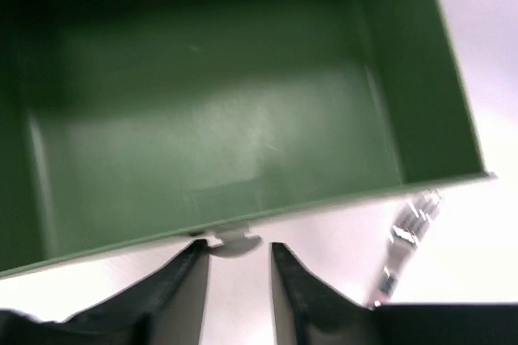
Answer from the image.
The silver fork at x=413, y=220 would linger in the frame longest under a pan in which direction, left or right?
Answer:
right
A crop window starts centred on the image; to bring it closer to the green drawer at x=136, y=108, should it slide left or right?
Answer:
left
